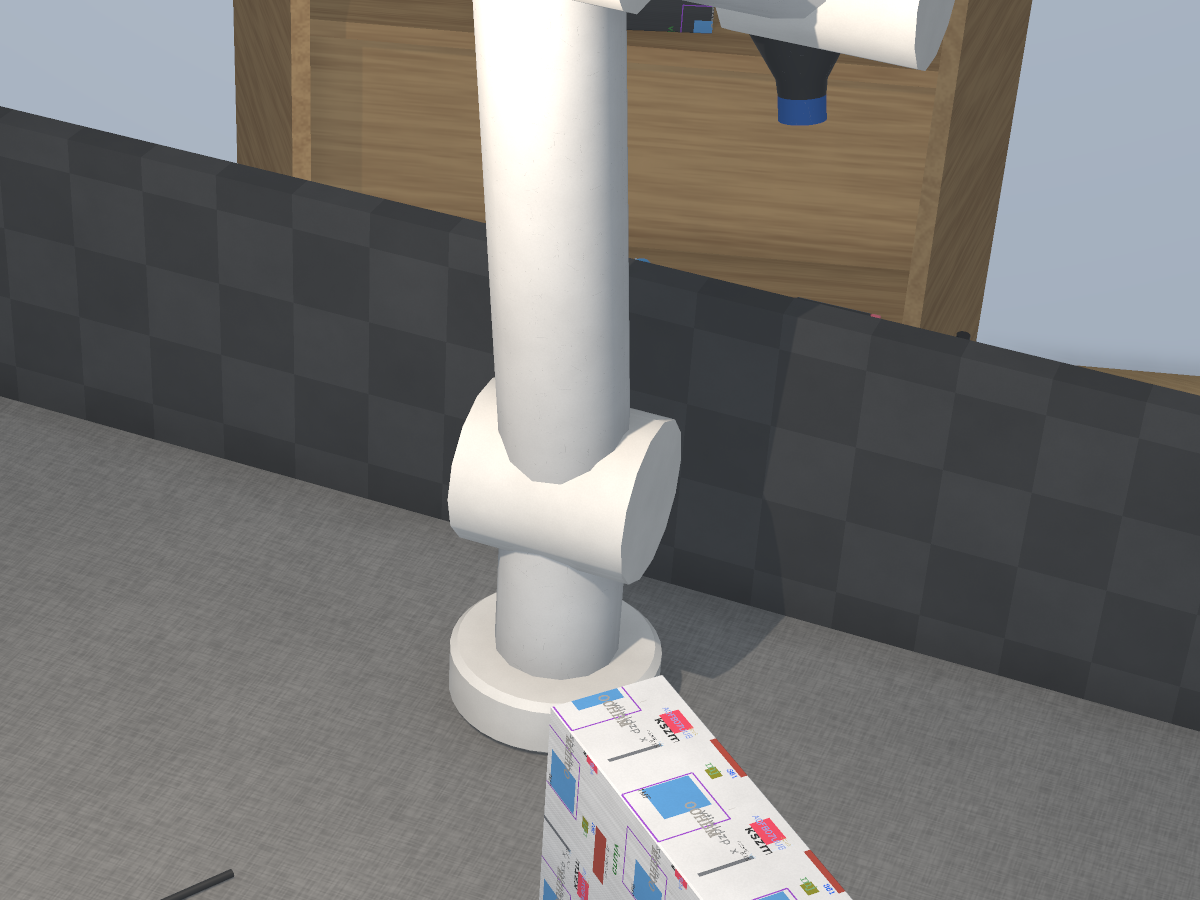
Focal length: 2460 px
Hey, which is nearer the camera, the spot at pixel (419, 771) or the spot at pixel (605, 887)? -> spot at pixel (605, 887)
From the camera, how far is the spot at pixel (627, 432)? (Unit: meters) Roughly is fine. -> 1.3
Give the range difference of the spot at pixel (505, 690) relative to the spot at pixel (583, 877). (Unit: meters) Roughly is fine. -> 0.2
